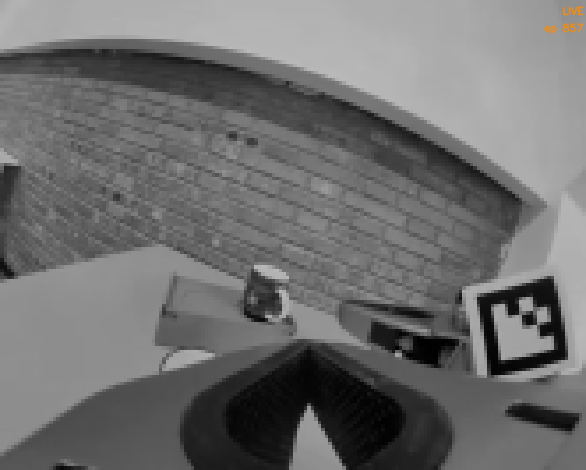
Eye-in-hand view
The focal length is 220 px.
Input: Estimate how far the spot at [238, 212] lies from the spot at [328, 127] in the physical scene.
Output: 0.403 m
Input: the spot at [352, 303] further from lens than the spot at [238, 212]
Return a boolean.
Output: false
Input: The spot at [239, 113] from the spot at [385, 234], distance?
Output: 0.635 m
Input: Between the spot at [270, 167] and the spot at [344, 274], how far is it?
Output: 0.423 m
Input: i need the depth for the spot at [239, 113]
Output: 0.689 m
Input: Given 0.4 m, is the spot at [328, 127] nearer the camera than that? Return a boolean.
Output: false
